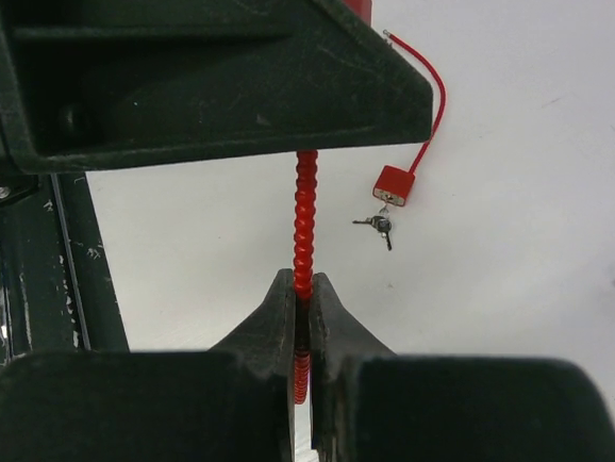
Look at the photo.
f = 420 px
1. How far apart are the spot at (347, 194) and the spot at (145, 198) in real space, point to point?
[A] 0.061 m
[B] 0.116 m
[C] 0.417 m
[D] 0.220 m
D
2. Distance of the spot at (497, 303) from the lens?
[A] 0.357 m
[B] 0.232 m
A
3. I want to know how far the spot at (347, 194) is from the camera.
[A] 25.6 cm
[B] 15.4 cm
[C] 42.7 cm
C
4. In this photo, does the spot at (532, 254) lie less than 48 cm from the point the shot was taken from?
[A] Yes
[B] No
A
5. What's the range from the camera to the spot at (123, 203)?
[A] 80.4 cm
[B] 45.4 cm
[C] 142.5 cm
B
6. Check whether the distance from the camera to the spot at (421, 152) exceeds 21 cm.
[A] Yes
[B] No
A
